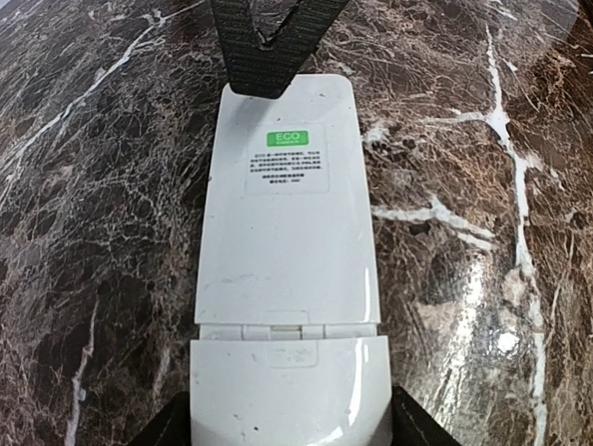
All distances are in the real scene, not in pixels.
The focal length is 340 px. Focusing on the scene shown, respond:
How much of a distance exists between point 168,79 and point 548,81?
0.227 m

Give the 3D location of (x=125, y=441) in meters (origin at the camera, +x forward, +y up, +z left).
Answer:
(0.091, -0.075, 0.058)

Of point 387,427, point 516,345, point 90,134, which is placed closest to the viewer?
point 387,427

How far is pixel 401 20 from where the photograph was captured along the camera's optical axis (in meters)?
0.184

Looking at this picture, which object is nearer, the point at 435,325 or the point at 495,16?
the point at 435,325

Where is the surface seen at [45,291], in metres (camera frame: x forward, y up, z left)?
(0.115, -0.029, 0.105)

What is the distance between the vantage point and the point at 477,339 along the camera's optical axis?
0.340 feet

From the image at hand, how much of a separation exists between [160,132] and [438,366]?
0.494ft

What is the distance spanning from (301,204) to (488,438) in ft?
0.339

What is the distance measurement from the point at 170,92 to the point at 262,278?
118mm

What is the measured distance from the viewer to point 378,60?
0.165 m

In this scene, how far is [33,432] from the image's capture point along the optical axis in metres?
0.089

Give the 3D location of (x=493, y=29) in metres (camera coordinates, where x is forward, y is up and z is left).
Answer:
(0.184, 0.133, -0.137)

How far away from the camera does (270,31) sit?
0.180 meters

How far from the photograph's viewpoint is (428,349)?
103mm

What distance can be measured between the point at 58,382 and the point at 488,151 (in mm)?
205

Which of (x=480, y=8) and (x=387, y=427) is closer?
(x=387, y=427)

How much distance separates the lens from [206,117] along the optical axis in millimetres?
150

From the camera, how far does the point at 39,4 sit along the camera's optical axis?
257 mm

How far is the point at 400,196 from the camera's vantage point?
0.422 feet

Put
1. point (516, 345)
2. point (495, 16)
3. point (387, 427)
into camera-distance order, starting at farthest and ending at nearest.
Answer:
1. point (495, 16)
2. point (516, 345)
3. point (387, 427)

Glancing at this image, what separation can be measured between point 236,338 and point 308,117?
8.1 cm

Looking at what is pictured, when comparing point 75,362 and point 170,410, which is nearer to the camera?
point 170,410
